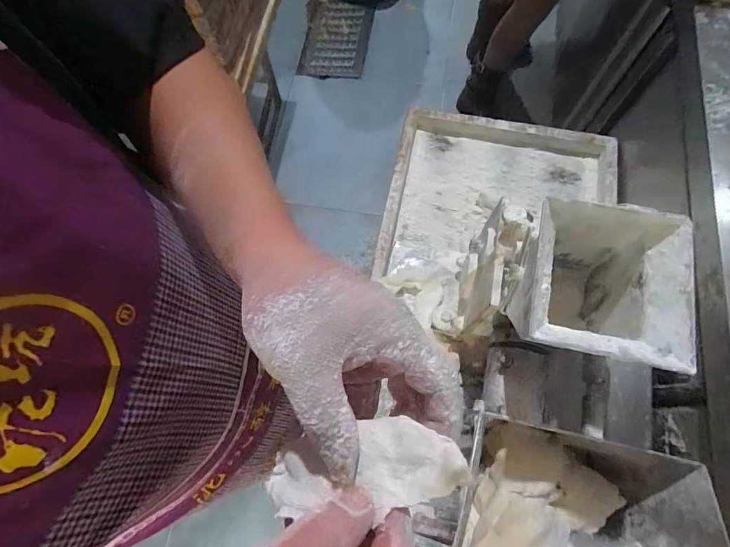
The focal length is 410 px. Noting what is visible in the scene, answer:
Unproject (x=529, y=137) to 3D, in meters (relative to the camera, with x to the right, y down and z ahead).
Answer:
(0.377, -0.312, 0.941)

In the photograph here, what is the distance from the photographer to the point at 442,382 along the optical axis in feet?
0.656

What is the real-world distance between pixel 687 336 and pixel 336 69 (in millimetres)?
1826

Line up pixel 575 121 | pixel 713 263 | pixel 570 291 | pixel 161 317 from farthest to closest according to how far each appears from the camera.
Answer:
pixel 575 121 → pixel 713 263 → pixel 570 291 → pixel 161 317

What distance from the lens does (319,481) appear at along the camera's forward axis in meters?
0.204

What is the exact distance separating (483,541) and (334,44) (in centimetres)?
196.2

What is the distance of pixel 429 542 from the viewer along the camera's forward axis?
402 millimetres

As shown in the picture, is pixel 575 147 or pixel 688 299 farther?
pixel 575 147

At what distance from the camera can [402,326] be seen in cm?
19.9

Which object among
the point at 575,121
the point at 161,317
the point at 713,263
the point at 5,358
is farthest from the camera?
the point at 575,121

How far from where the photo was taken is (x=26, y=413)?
19.1cm

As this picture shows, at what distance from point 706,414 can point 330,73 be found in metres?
1.755

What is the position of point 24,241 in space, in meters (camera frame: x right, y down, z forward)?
(-0.151, -0.014, 0.183)

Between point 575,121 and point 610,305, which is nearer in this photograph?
point 610,305

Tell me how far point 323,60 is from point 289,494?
6.348 ft

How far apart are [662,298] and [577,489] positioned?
0.209m

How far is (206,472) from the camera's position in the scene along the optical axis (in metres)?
0.364

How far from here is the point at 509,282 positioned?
0.464 metres

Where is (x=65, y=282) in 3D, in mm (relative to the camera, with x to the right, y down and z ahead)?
(-145, 5, 199)

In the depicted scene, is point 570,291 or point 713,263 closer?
point 570,291

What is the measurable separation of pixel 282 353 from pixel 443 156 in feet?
2.827

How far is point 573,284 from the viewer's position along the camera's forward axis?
456 millimetres

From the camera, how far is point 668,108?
32.59 inches
